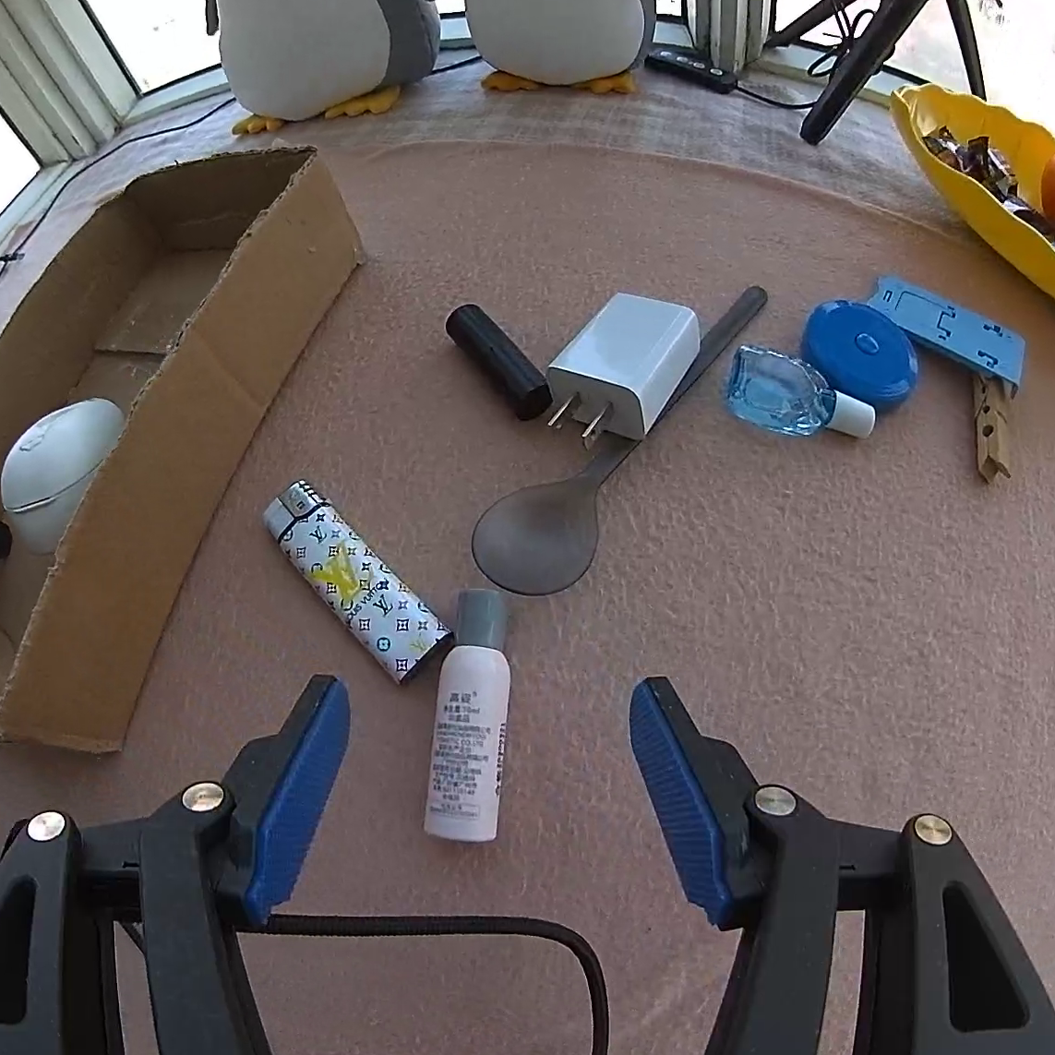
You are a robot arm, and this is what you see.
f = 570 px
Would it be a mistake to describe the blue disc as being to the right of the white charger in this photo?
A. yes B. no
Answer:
B
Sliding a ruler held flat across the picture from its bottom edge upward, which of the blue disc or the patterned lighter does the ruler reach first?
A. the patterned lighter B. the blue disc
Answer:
A
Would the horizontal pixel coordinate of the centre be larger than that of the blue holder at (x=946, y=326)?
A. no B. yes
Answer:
A
